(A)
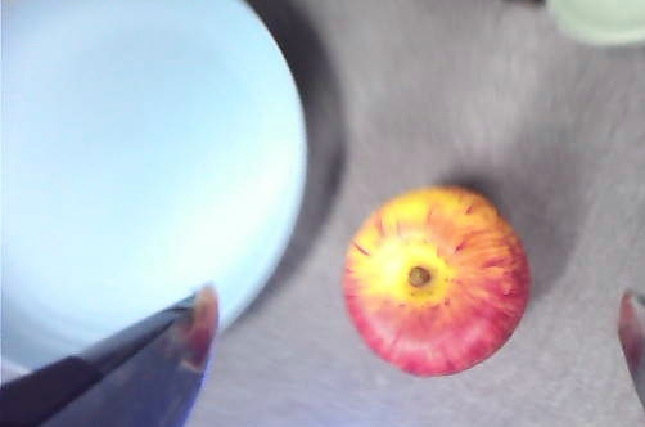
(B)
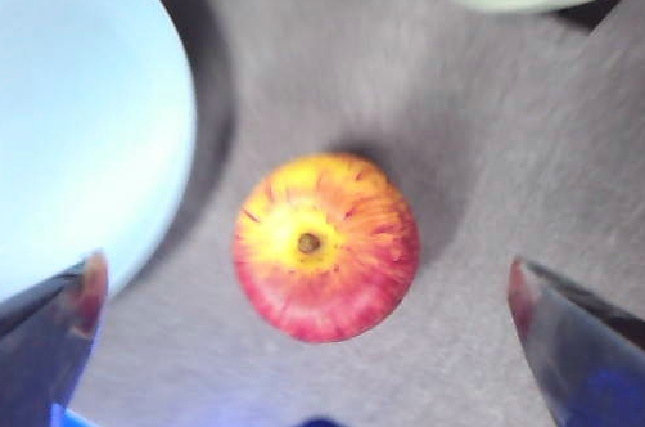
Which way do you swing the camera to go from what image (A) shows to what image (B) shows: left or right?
right
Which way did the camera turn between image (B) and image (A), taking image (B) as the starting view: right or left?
left
